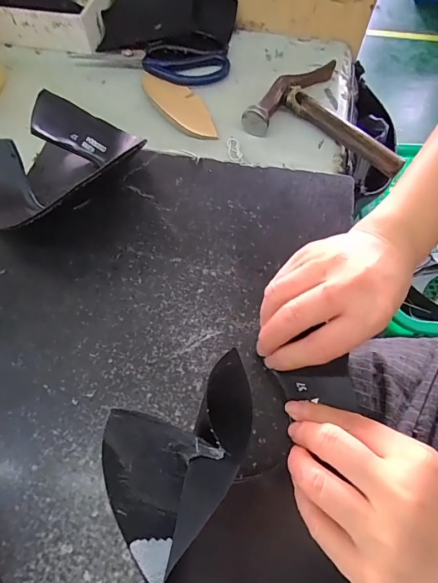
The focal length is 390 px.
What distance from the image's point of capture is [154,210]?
0.343 m

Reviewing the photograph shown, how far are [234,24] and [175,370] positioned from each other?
486 mm

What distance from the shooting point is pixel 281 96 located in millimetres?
438

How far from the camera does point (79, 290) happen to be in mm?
303

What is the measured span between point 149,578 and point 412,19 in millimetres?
2706

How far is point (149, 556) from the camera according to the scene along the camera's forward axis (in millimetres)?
203

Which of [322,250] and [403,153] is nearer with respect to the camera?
[322,250]

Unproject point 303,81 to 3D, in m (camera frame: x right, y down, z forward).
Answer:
(0.098, -0.244, 0.454)

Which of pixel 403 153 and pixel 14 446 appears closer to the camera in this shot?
pixel 14 446

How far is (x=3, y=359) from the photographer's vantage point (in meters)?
0.276

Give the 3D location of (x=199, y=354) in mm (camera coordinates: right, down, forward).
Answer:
(-14, 45, 278)

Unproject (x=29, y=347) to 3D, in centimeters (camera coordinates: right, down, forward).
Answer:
(-13.6, 4.0, 28.1)

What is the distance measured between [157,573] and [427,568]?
12.8cm

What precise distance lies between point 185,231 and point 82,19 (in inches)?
13.67

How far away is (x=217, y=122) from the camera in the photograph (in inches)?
17.16

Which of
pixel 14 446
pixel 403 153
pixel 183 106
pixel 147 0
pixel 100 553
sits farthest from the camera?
pixel 403 153

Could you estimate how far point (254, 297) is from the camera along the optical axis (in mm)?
301

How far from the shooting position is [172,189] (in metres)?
0.355

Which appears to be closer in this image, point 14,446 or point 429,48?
point 14,446

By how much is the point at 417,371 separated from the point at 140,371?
0.269 meters

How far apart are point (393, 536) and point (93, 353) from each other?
20.7cm

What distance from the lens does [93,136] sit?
371 millimetres

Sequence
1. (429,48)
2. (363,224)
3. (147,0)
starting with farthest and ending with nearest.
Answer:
(429,48) > (147,0) > (363,224)
